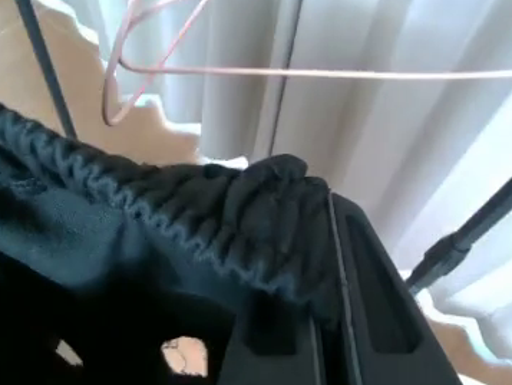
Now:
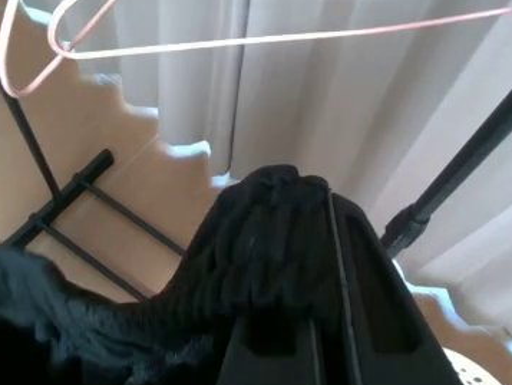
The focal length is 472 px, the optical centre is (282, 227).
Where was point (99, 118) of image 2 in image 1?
[141, 132]
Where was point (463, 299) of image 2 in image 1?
[493, 331]
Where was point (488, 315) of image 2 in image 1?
out of view
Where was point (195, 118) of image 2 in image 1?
[235, 135]
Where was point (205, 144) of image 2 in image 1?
[243, 159]
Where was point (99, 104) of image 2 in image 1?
[142, 119]
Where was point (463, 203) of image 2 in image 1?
[498, 234]
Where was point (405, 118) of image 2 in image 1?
[442, 147]
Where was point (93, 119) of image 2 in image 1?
[136, 134]
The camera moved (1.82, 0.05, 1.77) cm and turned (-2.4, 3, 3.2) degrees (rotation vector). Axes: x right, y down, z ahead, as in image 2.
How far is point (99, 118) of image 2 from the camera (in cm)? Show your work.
In image 1: (141, 132)
Lens distortion: small
Corrected for the turn = (141, 132) rotated by (2.4, -3, -3.2) degrees = (106, 118)
Shift in x = 106 - 99 = 7 px, too small to triangulate
Estimated depth ≈ 144.9 cm
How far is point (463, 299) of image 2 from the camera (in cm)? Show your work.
In image 1: (493, 331)
Lens distortion: small
Corrected for the turn = (493, 331) rotated by (2.4, -3, -3.2) degrees = (467, 298)
Shift in x = 467 - 463 = 4 px, too small to triangulate
Estimated depth ≈ 133.8 cm
